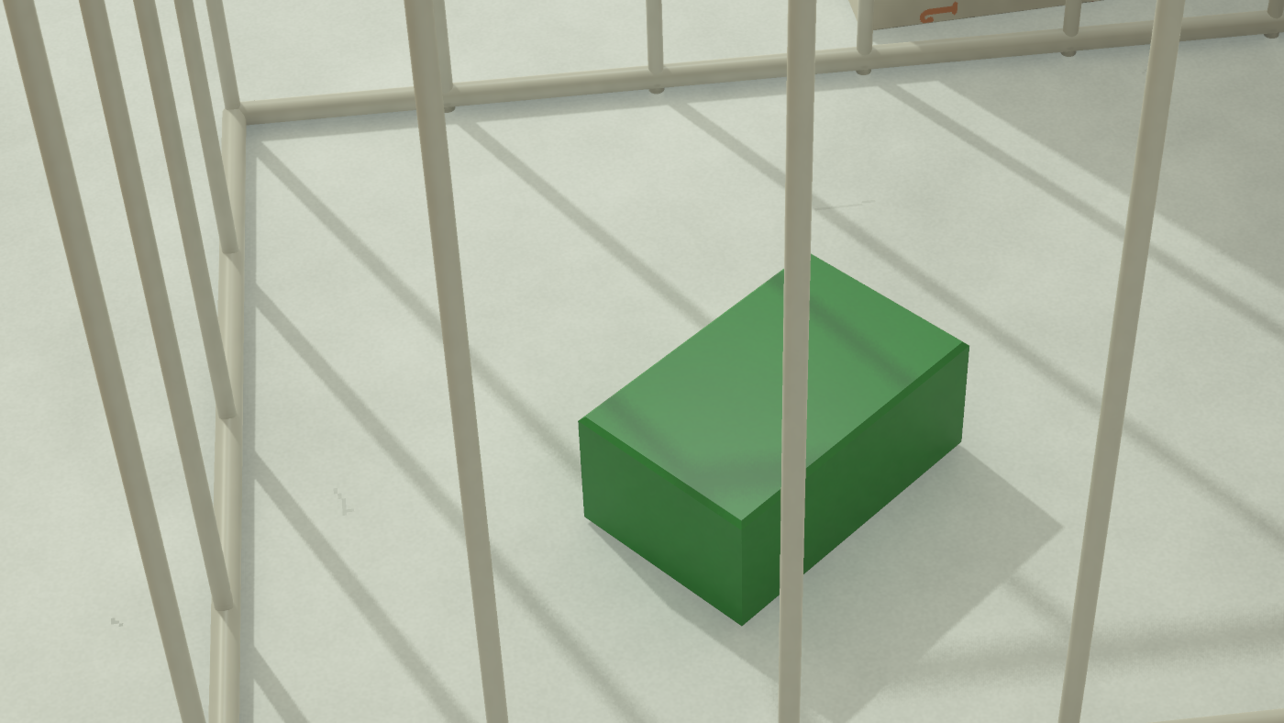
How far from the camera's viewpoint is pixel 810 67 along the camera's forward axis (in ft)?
0.992

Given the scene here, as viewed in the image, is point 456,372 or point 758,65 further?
point 758,65

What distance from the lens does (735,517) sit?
412 millimetres

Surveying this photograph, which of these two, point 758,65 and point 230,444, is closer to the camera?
point 230,444

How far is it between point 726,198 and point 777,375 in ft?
0.278

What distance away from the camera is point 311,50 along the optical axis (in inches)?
21.82

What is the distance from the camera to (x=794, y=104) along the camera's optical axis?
1.004 feet

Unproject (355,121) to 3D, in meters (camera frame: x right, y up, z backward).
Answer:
(-0.062, 0.052, -0.535)

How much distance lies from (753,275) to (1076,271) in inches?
2.52

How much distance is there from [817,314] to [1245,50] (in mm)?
151

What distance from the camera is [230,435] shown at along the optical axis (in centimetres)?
45.8

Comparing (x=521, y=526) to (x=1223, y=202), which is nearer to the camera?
(x=521, y=526)

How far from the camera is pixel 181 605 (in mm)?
436

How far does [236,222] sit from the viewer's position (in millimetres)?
503

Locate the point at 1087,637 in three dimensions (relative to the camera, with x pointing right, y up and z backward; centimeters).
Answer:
(6.8, -4.2, -38.3)

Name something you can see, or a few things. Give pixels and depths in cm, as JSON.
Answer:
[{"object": "block", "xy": [721, 435], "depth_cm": 42.6}]

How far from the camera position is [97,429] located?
0.469 meters
